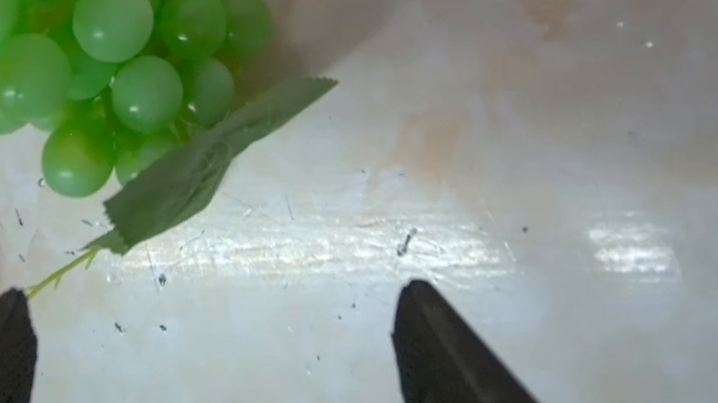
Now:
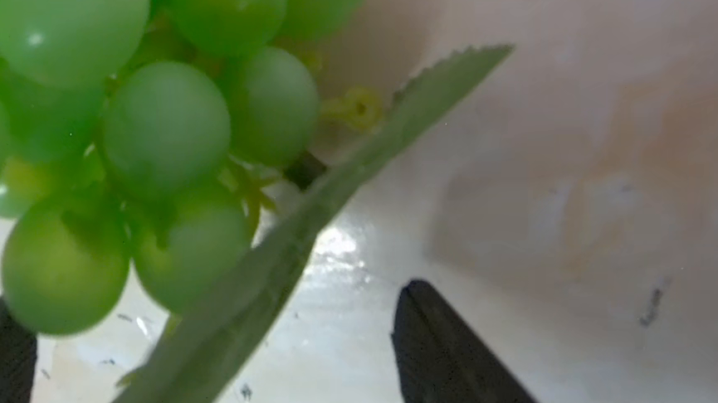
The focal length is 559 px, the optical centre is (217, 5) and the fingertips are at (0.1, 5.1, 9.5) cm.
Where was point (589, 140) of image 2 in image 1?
[385, 144]
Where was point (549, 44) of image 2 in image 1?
[372, 85]
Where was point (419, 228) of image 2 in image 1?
[285, 182]
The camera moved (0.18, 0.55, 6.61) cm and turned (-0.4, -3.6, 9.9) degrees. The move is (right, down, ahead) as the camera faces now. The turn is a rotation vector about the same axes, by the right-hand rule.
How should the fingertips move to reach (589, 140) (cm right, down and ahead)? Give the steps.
Match in image 1: (385, 144)
Lens distortion: small
With the camera's turn undone = (385, 144) rotated by (0.4, 3.6, -9.9) degrees = (445, 108)
Parallax in x = 445 − 589 = -144 px
Pixels from centre = 445 − 217 = 228 px
Depth = (focal length × move right − pixels from centre × move ahead) ÷ parallax = (559 × 0.18 − 228 × 6.61) ÷ (-144) = (100.62 − 1507.08) ÷ (-144) = -1406.46 ÷ (-144) = 9.8 cm
Right of the camera ≈ 6.6 cm
Down from the camera ≈ 2.2 cm
From the fingertips = (right, down, depth) − fingertips = (6.6, 2.2, 9.8) − (0.1, 5.1, 9.5) = (6.5, -2.9, 0.3) cm
Would closing now pinch that exact spot? no
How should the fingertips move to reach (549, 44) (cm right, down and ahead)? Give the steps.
Match in image 1: (372, 85)
Lens distortion: small
With the camera's turn undone = (372, 85) rotated by (0.4, 3.6, -9.9) degrees = (422, 51)
Parallax in x = 422 − 549 = -127 px
Pixels from centre = 422 − 217 = 205 px
Depth = (focal length × move right − pixels from centre × move ahead) ÷ parallax = (559 × 0.18 − 205 × 6.61) ÷ (-127) = (100.62 − 1355.05) ÷ (-127) = -1254.43 ÷ (-127) = 9.9 cm
Right of the camera = (x − centre x) × depth ÷ focal length = (549 − 217) × 9.9 ÷ 559 = 5.9 cm
Down from the camera = (y − centre y) × depth ÷ focal length = (44 − 5) × 9.9 ÷ 559 = 0.7 cm
From the fingertips = (right, down, depth) − fingertips = (5.9, 0.7, 9.9) − (0.1, 5.1, 9.5) = (5.8, -4.4, 0.4) cm
Would closing now pinch that exact spot? no
